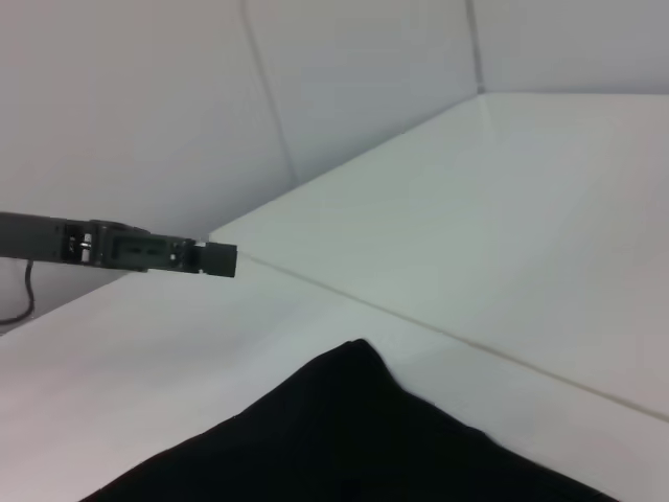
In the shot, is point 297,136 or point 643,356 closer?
point 643,356

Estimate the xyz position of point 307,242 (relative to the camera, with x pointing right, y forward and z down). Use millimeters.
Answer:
(-38, 726, -12)

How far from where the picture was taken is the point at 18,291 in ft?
2.53

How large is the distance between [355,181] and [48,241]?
524 millimetres

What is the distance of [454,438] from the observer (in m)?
0.40

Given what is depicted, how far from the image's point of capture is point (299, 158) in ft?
3.08

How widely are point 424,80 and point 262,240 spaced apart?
429mm

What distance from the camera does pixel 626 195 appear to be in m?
0.64

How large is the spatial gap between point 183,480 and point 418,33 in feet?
2.54

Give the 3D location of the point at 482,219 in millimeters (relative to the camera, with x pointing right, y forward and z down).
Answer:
(151, 675, -36)

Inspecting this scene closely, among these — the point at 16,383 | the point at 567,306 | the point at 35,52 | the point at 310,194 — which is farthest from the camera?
the point at 310,194

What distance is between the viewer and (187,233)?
0.87 metres

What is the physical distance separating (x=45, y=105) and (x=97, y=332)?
0.914ft

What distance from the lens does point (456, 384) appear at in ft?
1.47

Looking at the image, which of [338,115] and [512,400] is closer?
[512,400]

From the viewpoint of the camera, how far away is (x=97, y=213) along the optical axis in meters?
0.80

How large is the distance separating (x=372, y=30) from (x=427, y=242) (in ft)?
1.40

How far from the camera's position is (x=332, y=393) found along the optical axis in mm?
464

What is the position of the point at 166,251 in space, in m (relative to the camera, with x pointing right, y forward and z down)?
(-0.117, 0.426, -0.001)

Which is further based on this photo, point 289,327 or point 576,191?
point 576,191

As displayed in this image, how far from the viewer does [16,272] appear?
0.76 metres

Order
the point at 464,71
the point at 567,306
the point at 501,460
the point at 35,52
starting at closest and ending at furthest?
1. the point at 501,460
2. the point at 567,306
3. the point at 35,52
4. the point at 464,71

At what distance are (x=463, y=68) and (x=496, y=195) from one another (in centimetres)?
40.5
